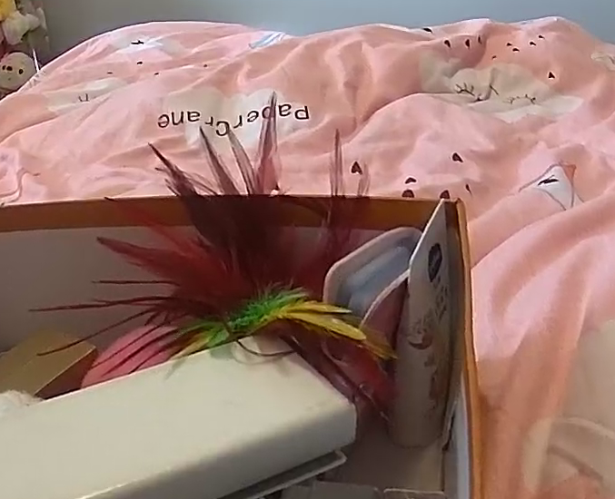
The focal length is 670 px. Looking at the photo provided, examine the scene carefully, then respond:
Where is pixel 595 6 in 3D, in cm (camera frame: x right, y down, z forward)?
(90.3, -79.5, 192.1)

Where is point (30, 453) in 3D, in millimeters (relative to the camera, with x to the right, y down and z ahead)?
(-89, 64, 199)

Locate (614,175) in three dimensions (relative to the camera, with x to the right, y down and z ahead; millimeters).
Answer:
(292, -81, 605)

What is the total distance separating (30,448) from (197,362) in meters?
0.080

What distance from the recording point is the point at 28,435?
209 mm

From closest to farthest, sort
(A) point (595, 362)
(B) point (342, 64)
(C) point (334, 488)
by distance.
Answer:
(C) point (334, 488), (A) point (595, 362), (B) point (342, 64)

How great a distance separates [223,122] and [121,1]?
1.729 metres

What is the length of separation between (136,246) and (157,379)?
0.102m

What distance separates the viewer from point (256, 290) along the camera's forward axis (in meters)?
0.310

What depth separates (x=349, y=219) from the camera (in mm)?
328

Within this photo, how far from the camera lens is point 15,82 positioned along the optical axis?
2.157 m

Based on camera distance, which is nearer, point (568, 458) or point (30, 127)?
point (568, 458)

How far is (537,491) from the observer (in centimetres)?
26.1

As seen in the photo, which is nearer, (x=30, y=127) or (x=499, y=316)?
(x=499, y=316)

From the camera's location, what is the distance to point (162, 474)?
206 mm

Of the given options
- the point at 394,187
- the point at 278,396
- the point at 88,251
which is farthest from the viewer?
the point at 394,187

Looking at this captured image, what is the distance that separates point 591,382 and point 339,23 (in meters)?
2.014

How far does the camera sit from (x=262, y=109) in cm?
75.4

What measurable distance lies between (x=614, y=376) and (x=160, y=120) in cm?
59.3

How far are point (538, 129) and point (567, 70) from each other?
0.732 ft

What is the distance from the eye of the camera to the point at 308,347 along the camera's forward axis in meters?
0.272

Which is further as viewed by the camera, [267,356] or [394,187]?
[394,187]

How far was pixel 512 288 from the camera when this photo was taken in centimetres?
39.6
